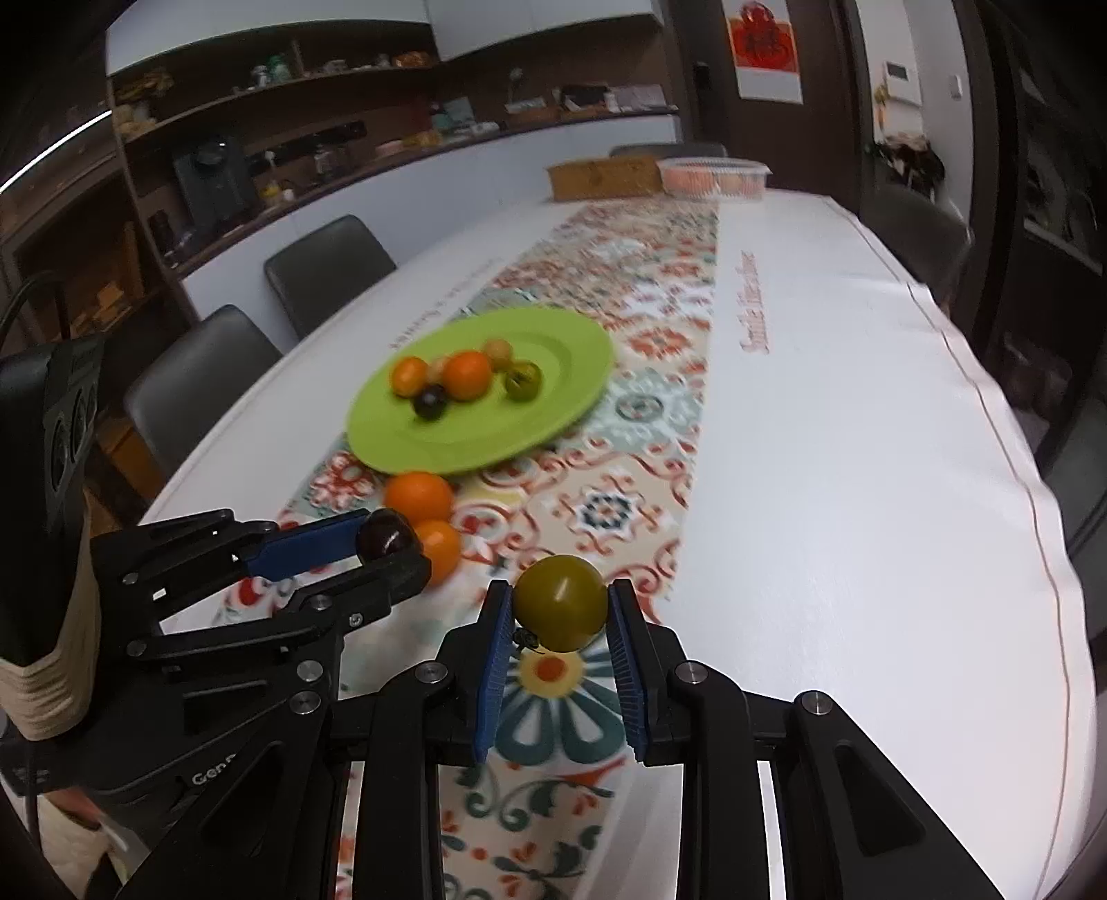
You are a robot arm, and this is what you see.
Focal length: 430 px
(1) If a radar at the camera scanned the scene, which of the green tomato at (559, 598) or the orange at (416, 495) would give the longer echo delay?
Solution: the orange
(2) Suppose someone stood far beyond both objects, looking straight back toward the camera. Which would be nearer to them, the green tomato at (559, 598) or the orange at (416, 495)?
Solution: the orange
